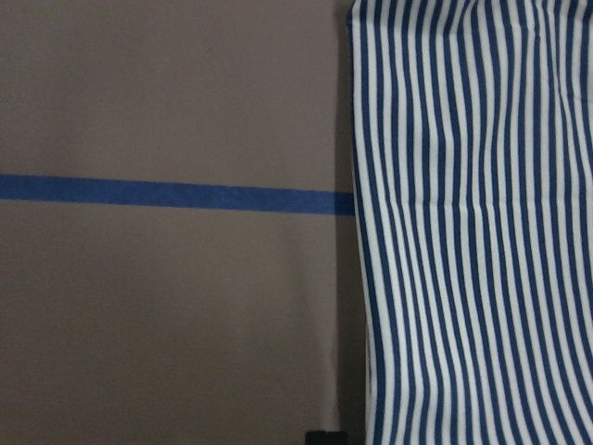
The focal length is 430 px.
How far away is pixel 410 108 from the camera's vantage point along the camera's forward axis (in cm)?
20.2

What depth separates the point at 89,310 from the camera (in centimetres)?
17.0

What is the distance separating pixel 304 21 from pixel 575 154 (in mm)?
147

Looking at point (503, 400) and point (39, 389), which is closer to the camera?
point (39, 389)

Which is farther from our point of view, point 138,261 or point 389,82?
point 389,82

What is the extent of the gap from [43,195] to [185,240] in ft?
0.20

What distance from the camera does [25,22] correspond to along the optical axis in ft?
0.61

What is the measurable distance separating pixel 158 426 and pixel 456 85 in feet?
0.65

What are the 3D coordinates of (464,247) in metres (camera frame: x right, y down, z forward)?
(0.076, 0.010, 0.196)

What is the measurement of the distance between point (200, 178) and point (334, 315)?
8.2 centimetres

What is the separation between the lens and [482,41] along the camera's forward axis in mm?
209

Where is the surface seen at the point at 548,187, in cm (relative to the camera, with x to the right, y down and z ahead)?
(12.0, -1.8, 20.6)

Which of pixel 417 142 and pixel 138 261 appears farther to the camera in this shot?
pixel 417 142

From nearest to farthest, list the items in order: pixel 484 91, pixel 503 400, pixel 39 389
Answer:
pixel 39 389
pixel 503 400
pixel 484 91

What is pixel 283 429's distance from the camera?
6.77 inches

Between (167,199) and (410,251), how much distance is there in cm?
10.8

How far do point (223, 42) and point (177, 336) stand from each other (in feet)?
0.43

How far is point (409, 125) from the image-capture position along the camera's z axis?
7.89 inches

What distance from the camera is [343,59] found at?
8.03 inches

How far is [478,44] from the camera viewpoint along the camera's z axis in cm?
20.9

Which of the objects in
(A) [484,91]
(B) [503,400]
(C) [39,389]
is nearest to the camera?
(C) [39,389]

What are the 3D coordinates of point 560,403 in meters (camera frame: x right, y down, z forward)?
(0.116, 0.079, 0.189)

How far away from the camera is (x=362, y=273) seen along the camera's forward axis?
0.614 feet
